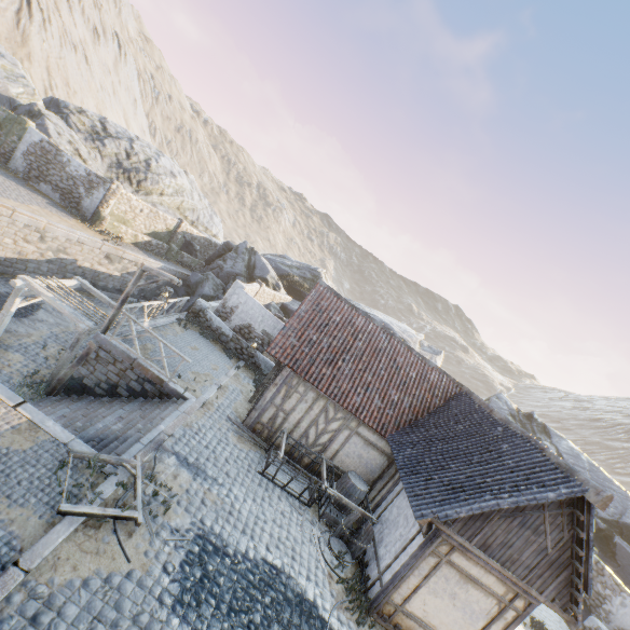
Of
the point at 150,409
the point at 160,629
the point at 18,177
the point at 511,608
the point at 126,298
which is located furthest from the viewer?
the point at 18,177

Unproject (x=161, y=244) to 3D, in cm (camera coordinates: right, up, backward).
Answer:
(-1189, 542, -2653)

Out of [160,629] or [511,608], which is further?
[511,608]

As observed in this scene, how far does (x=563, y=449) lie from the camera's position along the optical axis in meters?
24.7

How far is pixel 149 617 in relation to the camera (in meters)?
5.59

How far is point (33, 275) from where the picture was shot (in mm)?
18585

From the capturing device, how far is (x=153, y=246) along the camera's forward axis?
26152 mm

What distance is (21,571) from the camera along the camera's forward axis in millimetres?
4992

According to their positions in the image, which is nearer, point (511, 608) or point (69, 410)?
point (511, 608)

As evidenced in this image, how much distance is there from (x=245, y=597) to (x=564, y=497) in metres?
7.26

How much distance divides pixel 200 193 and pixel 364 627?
40.3 m

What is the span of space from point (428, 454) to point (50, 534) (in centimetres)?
947

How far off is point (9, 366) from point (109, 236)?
1254cm

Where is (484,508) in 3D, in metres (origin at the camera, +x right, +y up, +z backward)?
(3.89, -4.45, -7.90)

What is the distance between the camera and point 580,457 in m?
24.2

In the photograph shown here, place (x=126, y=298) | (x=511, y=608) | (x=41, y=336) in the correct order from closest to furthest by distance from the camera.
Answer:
(x=511, y=608) < (x=126, y=298) < (x=41, y=336)

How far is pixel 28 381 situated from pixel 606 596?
2668 cm

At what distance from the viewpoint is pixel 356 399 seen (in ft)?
41.4

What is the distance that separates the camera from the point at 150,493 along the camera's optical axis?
7.68 m

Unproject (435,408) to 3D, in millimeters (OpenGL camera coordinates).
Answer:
(4806, -3759, -13857)

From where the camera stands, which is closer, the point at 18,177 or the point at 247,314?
the point at 247,314

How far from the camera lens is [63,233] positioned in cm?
1850

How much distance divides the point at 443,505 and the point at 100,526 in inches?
293
